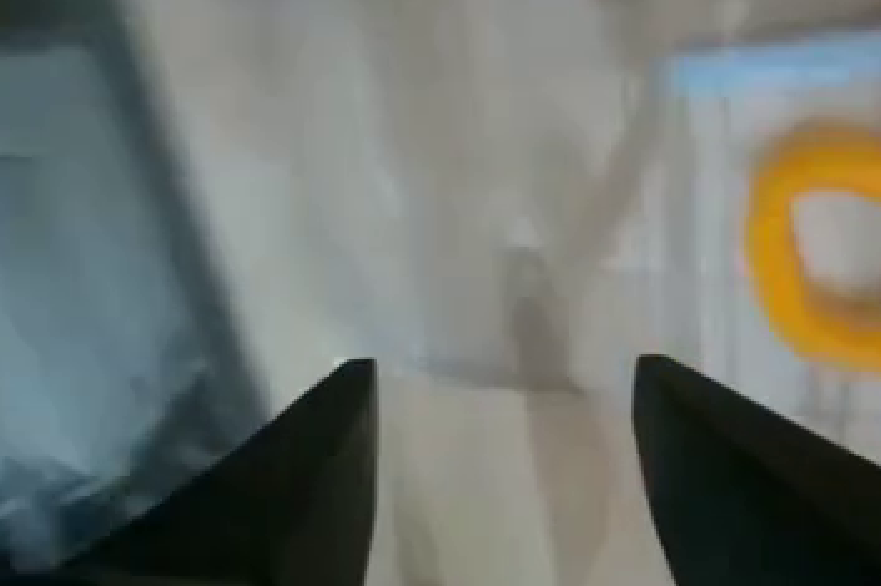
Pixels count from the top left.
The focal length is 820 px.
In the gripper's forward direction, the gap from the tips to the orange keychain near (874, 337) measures 0.073 m.
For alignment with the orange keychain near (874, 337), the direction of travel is right.
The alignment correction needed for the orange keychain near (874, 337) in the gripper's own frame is 0.088 m to the right and 0.026 m down.
